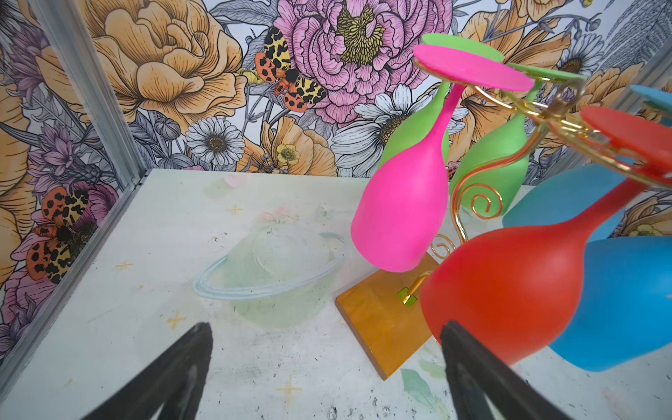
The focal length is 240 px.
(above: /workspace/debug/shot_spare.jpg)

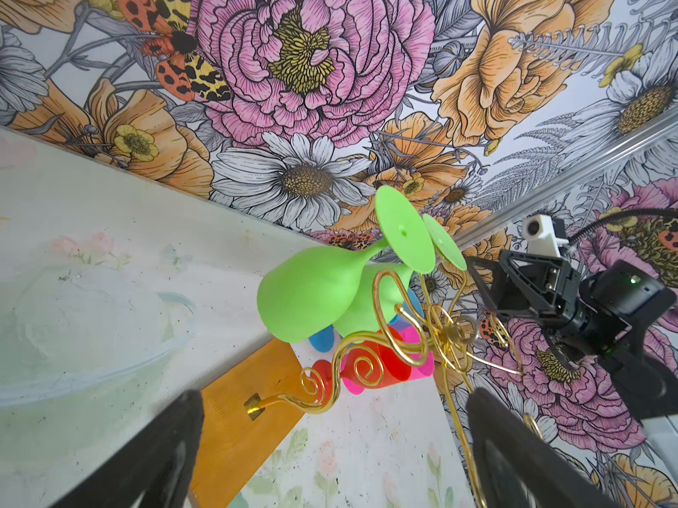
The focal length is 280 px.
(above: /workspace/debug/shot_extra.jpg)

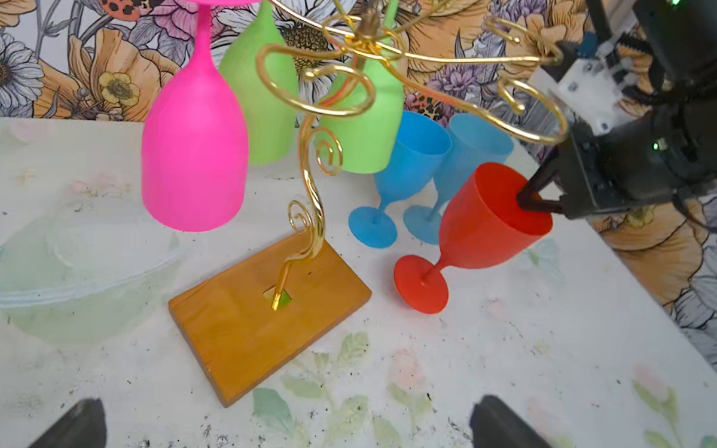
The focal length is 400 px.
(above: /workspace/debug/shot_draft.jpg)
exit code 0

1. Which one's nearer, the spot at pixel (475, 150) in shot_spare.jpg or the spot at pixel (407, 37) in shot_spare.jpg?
spot at pixel (475, 150) in shot_spare.jpg
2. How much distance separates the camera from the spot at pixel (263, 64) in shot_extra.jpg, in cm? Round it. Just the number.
39
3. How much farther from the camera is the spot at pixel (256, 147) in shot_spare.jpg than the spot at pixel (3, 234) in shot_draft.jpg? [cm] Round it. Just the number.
17
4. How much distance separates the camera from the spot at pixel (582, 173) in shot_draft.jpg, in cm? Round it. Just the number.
34
